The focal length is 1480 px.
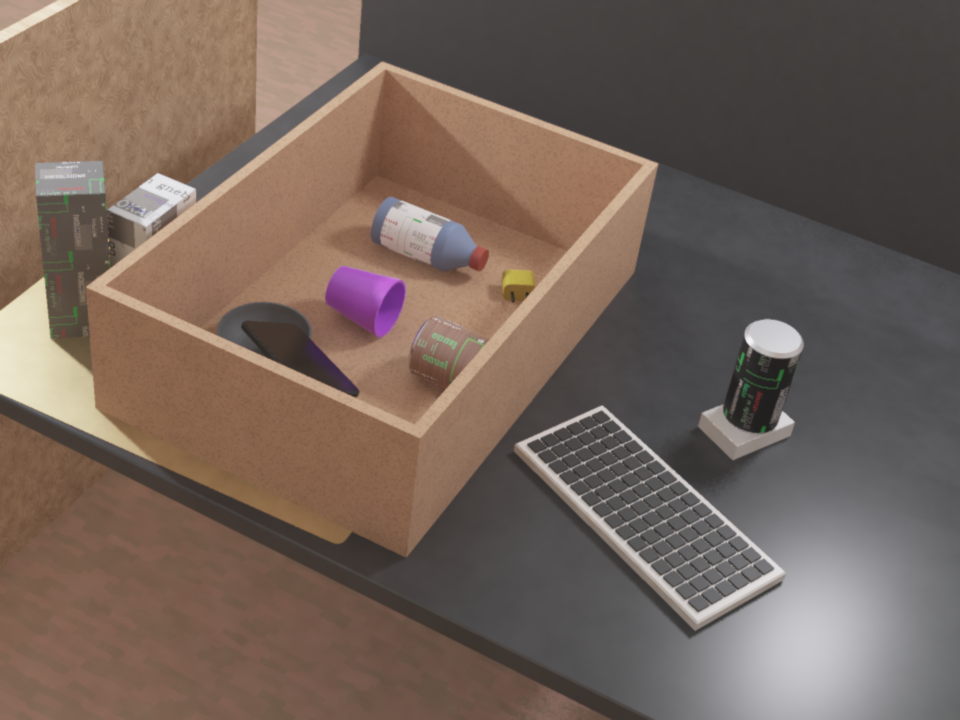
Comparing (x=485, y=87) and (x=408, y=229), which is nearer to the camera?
(x=408, y=229)

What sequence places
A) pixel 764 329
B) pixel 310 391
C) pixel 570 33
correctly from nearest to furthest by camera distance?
pixel 310 391 → pixel 764 329 → pixel 570 33

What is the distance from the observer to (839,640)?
1.51m

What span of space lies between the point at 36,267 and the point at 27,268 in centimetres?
2.0

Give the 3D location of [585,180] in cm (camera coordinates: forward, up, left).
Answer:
(189.5, 22.9, -13.5)

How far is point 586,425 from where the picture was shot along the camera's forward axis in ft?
5.55

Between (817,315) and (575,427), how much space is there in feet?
1.41

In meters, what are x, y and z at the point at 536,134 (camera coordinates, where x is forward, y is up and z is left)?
(1.892, 0.288, -0.072)

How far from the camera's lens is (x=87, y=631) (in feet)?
7.51

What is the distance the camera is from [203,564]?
2.42 meters

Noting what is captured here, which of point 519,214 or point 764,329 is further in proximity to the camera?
point 519,214

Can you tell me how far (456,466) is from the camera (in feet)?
5.14

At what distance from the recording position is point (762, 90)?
202.8cm

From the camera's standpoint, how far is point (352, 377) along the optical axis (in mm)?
1730

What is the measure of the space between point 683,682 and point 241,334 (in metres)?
0.67

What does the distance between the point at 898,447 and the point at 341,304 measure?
680mm

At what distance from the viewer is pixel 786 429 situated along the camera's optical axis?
5.664 ft
